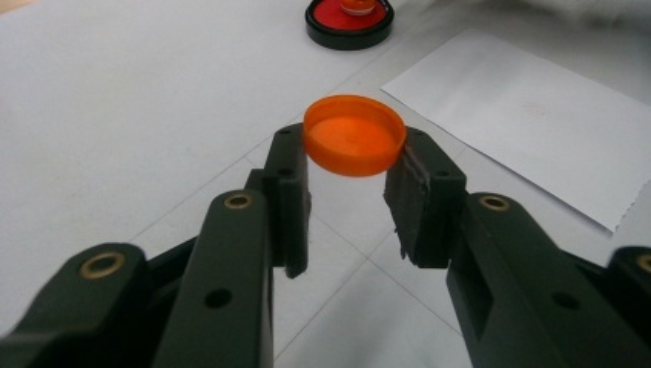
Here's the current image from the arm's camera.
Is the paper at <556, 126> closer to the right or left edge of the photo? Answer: Right
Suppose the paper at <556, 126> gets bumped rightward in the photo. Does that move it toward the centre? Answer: No
